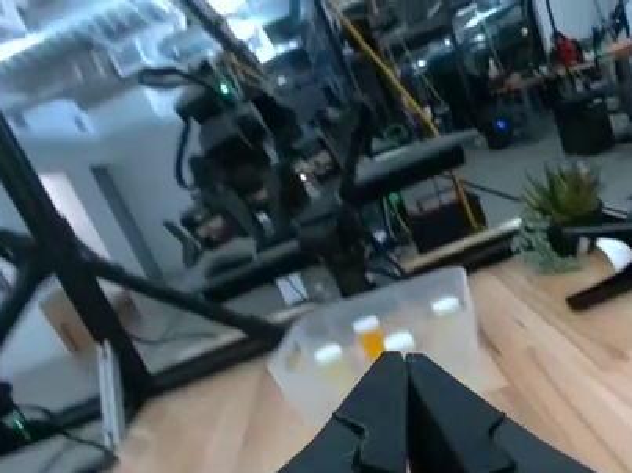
Operator: Taking the bottle cap seen at column 446, row 306 as the fixed target, in which direction, right or left, must the green plant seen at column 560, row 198 travel within the frame?
Robot: Left.
Operator: Given a maximum jaw aperture of 7 cm, is the green plant too wide to be grasped between the jaws?
Robot: Yes.
Operator: Someone wants to drag the green plant to the white cap seen at column 366, row 323. Do they drag it right or left in the picture?
Robot: Left.
Operator: In image coordinates, must the green plant move up or down to reach the white cap seen at column 366, row 323?
Robot: Down.
Operator: To be placed on the green plant, does the bottle cap seen at column 446, row 306 have to go down or up in the frame?
Robot: Up.
